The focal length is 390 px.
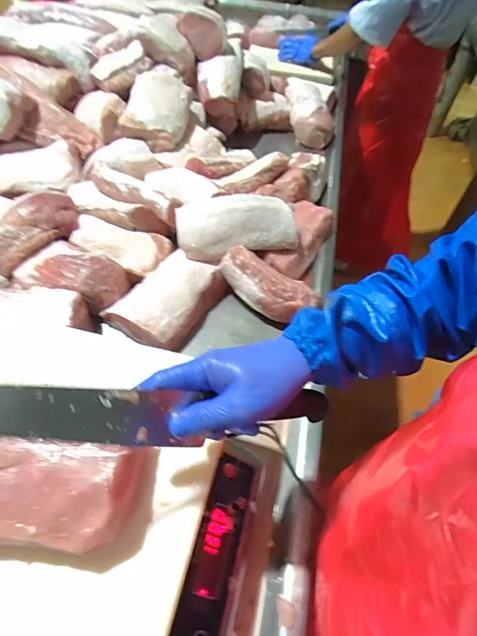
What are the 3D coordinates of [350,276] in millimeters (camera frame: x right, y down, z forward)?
(529, -197, 1820)

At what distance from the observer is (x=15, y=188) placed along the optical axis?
79.4cm

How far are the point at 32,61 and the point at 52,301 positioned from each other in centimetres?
68.8

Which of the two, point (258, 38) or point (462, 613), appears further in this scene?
point (258, 38)

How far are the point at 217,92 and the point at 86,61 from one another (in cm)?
32.1

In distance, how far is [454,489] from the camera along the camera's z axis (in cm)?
20.8

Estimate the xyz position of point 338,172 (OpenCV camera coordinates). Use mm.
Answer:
(265, -388, 1027)

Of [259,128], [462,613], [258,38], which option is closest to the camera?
[462,613]

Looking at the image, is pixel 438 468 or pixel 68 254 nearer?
pixel 438 468

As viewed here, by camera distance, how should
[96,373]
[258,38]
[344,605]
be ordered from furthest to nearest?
[258,38] > [96,373] > [344,605]

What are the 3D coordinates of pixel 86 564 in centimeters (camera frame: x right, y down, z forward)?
(-13.0, 21.0, 32.9)

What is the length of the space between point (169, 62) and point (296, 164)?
1.313 feet

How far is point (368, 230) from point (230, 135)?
844mm

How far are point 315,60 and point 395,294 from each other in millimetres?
1254

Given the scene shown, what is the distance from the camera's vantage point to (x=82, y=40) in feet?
3.841

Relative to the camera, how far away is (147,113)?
809 millimetres

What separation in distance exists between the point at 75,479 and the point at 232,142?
1.018 metres

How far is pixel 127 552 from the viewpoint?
1.100 ft

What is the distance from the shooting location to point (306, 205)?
0.789m

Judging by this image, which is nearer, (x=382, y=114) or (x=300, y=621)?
(x=300, y=621)

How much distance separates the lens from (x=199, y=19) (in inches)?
36.50

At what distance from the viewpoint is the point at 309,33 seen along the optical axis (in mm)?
1358

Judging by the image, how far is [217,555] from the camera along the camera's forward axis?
416 mm
